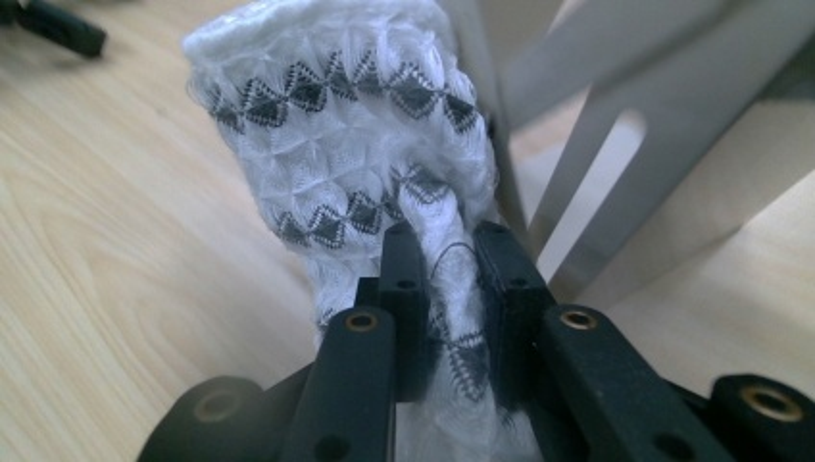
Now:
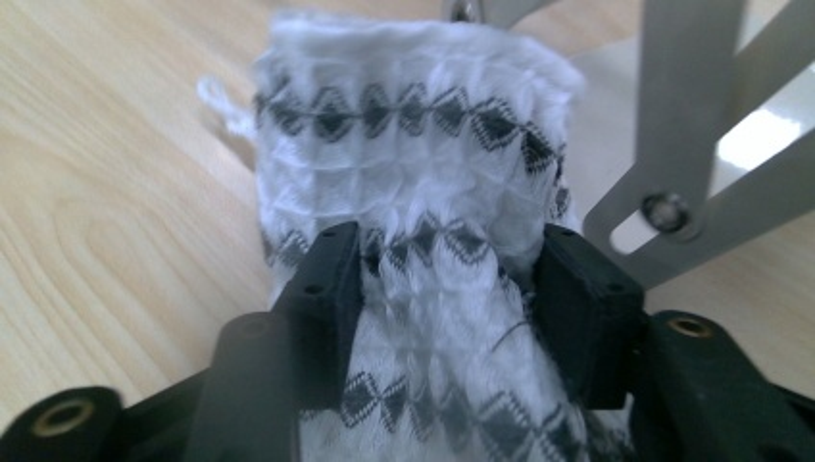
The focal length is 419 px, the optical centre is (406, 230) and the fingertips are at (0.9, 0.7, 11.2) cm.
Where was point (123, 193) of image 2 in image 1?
[184, 292]
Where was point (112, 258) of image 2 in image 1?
[179, 340]
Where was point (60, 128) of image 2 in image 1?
[137, 247]
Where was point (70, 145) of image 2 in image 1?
[144, 259]
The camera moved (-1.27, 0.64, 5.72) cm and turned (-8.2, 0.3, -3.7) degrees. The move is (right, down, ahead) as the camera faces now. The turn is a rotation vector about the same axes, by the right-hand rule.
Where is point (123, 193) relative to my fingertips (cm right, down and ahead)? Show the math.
In image 1: (184, 292)
Lens distortion: small
With the camera's turn undone = (184, 292) rotated by (8.2, -0.3, 3.7) degrees = (181, 217)
Shift in x = 181 − 123 = 58 px
Pixels from centre = 181 − 406 = -225 px
Depth = (focal length × move right − pixels from centre × move ahead) / shift = (419 × (-1.27) − (-225) × 5.72) / 58 = (-532.13 − (-1287)) / 58 = 754.87 / 58 = 13.0 cm
Right of the camera = (x − centre x) × depth / focal length = (123 − 406) × 13.0 / 419 = -8.8 cm
Down from the camera = (y − centre y) × depth / focal length = (193 − 230) × 13.0 / 419 = -1.1 cm
Offset = (right, down, depth) − fingertips = (-8.8, -1.1, 13.0) − (0.9, 0.7, 11.2) = (-9.7, -1.8, 1.8) cm
Between the fingers? no
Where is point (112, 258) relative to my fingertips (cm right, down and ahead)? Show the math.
In image 1: (179, 340)
Lens distortion: small
With the camera's turn undone = (179, 340) rotated by (8.2, -0.3, 3.7) degrees = (177, 264)
Shift in x = 177 − 112 = 65 px
Pixels from centre = 177 − 406 = -229 px
Depth = (focal length × move right − pixels from centre × move ahead) / shift = (419 × (-1.27) − (-229) × 5.72) / 65 = (-532.13 − (-1309.88)) / 65 = 777.75 / 65 = 12.0 cm
Right of the camera = (x − centre x) × depth / focal length = (112 − 406) × 12.0 / 419 = -8.4 cm
Down from the camera = (y − centre y) × depth / focal length = (258 − 230) × 12.0 / 419 = 0.8 cm
Offset = (right, down, depth) − fingertips = (-8.4, 0.8, 12.0) − (0.9, 0.7, 11.2) = (-9.3, 0.1, 0.8) cm
Between the fingers? no
